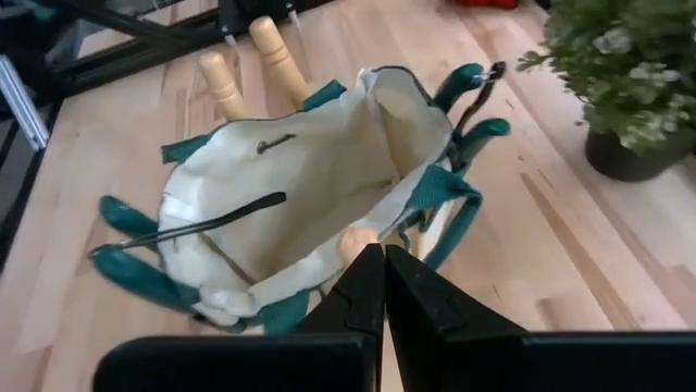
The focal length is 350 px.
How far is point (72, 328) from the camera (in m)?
0.357
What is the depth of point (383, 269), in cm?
8.5
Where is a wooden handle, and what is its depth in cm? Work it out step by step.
Position in the image: (215, 72)
Endpoints: (207, 52), (238, 119)
Apparent span = √((238 − 207)² + (119 − 52)²) = 74 px
Physical span ≈ 4.5 cm
Distance from the camera = focal length × physical span ÷ apparent span = 350 × 4.5 ÷ 74 = 21.3 cm
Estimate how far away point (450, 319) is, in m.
0.061
